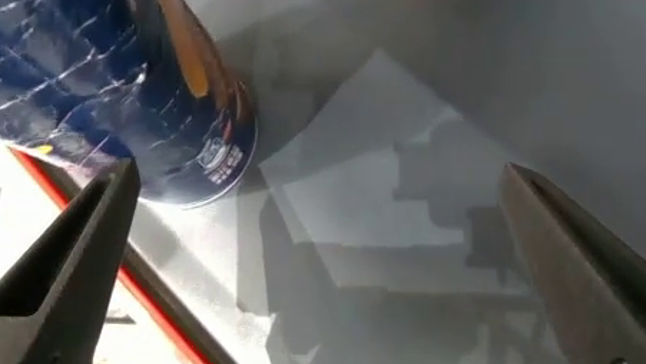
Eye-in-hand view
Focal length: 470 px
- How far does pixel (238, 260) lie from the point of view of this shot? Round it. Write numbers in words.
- Twenty centimetres
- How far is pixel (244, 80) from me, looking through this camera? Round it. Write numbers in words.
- Twenty-two centimetres
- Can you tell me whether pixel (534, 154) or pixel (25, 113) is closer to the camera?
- Pixel (25, 113)
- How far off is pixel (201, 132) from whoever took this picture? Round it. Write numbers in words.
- Sixteen centimetres
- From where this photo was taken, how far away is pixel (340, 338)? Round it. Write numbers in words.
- Nineteen centimetres
